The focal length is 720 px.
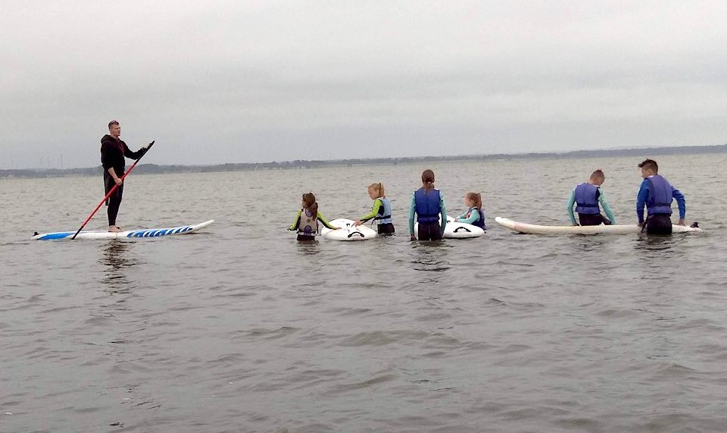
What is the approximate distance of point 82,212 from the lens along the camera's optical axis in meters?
38.2

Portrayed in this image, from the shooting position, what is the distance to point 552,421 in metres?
5.30

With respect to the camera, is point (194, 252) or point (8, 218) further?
point (8, 218)

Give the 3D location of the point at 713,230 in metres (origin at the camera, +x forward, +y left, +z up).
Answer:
(17.41, -8.46, -0.33)

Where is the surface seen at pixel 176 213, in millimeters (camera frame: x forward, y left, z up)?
(35844, 9286, 151)

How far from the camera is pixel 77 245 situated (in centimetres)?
1795

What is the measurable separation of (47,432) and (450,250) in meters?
10.7

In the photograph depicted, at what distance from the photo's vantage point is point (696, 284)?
406 inches

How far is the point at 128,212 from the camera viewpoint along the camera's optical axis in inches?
1492

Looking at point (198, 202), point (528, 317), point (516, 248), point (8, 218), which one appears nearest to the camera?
point (528, 317)

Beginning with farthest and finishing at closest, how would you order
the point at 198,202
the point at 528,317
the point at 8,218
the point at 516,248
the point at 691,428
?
1. the point at 198,202
2. the point at 8,218
3. the point at 516,248
4. the point at 528,317
5. the point at 691,428

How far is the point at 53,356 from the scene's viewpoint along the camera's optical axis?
751 cm

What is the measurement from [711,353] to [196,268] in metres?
9.61

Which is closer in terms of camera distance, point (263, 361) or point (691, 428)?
point (691, 428)

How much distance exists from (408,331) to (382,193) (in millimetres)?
9085

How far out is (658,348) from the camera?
23.1ft

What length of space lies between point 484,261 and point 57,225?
19660mm

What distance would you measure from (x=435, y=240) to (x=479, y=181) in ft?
191

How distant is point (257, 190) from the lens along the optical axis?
7194cm

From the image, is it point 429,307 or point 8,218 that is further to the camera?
point 8,218

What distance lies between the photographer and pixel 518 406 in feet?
18.5

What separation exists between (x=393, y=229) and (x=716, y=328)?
35.5ft

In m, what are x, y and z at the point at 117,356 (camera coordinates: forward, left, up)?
(7.46, 2.55, -1.44)
